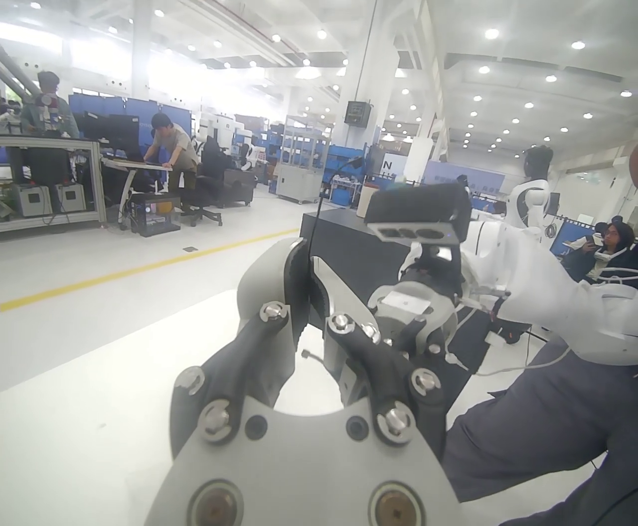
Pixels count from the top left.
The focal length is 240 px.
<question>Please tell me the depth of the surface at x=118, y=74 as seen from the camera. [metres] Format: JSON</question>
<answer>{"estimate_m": 3.939}</answer>
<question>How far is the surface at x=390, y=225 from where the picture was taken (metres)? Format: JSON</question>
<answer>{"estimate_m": 0.170}</answer>
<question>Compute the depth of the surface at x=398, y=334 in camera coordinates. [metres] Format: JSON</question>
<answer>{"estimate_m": 0.187}</answer>
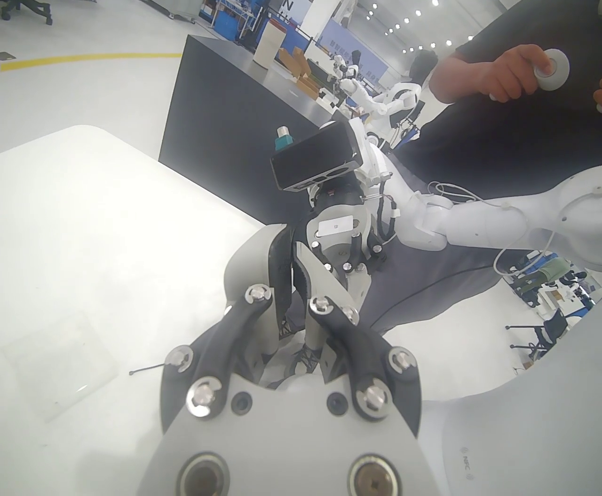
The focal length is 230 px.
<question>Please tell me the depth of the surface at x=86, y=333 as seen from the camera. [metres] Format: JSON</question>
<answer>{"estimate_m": 0.302}</answer>
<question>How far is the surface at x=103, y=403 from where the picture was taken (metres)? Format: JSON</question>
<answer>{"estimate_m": 0.268}</answer>
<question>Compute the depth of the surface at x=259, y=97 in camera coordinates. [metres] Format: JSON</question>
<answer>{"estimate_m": 0.682}</answer>
